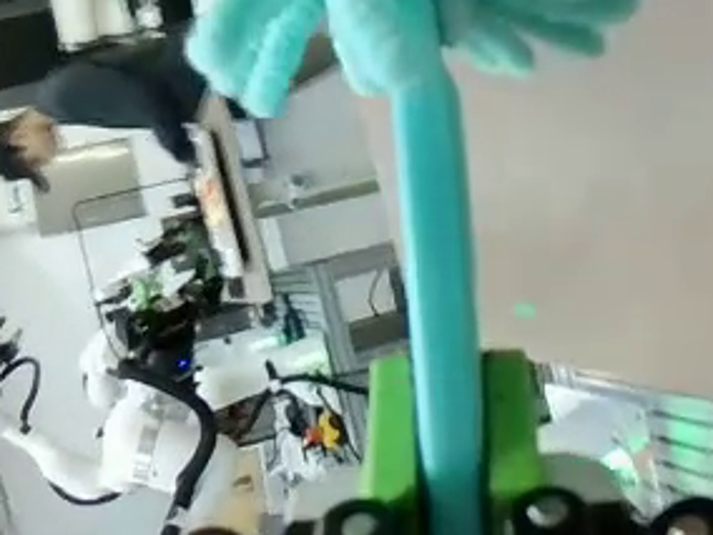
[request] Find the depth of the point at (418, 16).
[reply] 11.6 cm
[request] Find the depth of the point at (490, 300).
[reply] 92.8 cm
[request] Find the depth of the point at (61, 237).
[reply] 614.6 cm
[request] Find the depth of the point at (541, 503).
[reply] 11.0 cm
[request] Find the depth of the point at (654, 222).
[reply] 61.3 cm
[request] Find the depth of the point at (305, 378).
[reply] 246.6 cm
